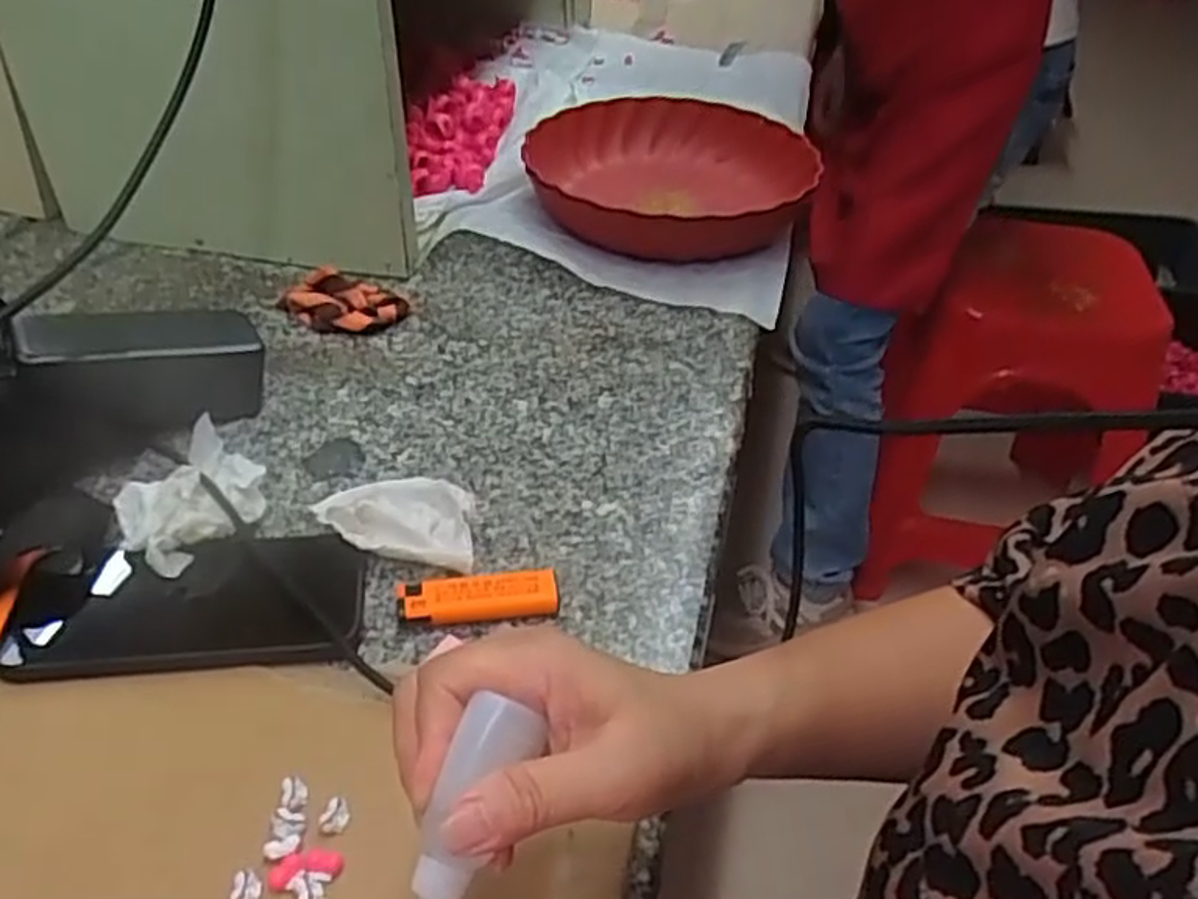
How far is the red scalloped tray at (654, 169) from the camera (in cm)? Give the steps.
Edge pixels: (525, 171), (822, 171)
Actual span ≈ 26.1 cm
Span in the image = 822 − 525 = 297 px
Focal length ≈ 950 px
Distance from the camera = focal length × actual span ÷ span in the image = 950 × 26.1 ÷ 297 = 83.5 cm
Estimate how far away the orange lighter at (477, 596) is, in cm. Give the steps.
Edge pixels: (398, 606), (558, 591)
Actual span ≈ 8.2 cm
Span in the image = √((558 − 398)² + (606 − 591)²) = 161 px
Distance from the camera = focal length × actual span ÷ span in the image = 950 × 8.2 ÷ 161 = 48.4 cm
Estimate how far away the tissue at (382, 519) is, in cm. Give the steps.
Edge pixels: (310, 507), (472, 540)
Actual span ≈ 9.1 cm
Span in the image = √((472 − 310)² + (540 − 507)²) = 165 px
Distance from the camera = focal length × actual span ÷ span in the image = 950 × 9.1 ÷ 165 = 52.4 cm
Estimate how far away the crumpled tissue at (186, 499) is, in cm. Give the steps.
Edge pixels: (150, 567), (264, 465)
Actual span ≈ 8.3 cm
Span in the image = √((264 − 150)² + (567 − 465)²) = 153 px
Distance from the camera = focal length × actual span ÷ span in the image = 950 × 8.3 ÷ 153 = 51.5 cm
